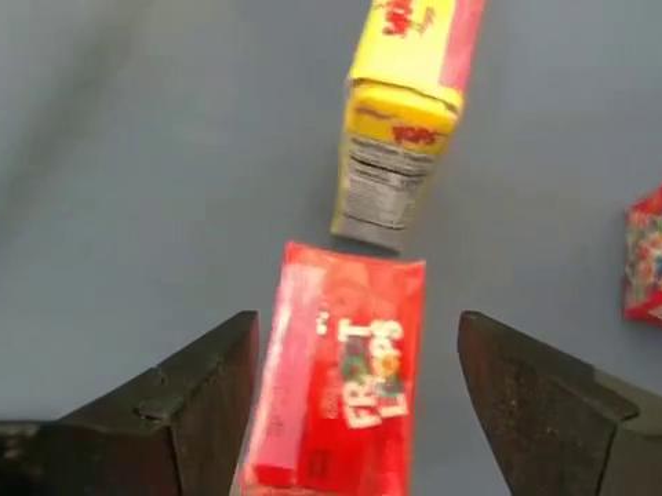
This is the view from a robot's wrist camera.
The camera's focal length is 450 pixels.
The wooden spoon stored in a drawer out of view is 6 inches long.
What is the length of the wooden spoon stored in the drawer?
6 inches
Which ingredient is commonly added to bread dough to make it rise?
Yeast
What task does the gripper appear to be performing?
Picking up a cereal box
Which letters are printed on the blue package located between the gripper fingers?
That package is red, not blue.
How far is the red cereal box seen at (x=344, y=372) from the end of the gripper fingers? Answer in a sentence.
The gap is 0.021 m.
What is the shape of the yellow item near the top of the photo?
The yellow item is a rectangular box.
